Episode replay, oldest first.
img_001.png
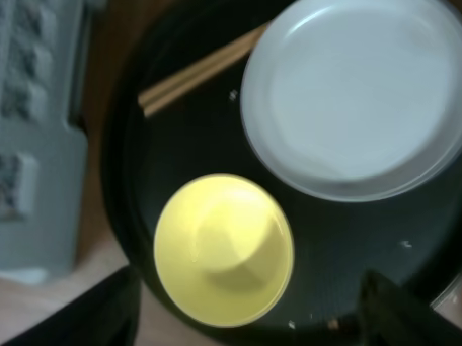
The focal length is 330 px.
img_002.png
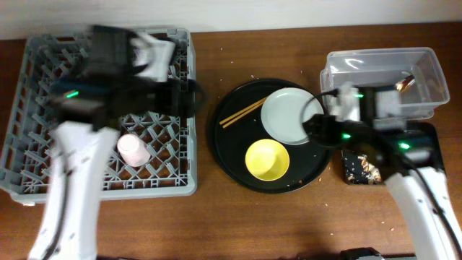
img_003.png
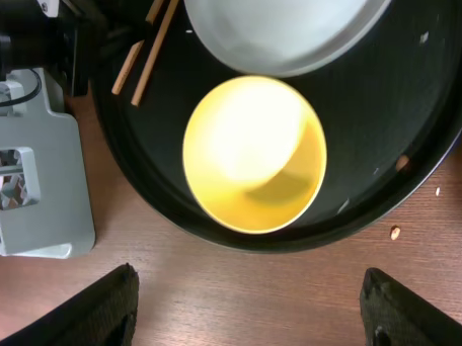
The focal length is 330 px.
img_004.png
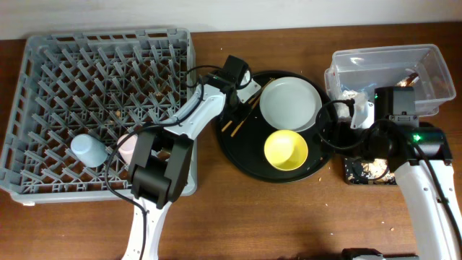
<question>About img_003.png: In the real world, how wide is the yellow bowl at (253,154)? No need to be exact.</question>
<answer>0.12 m</answer>
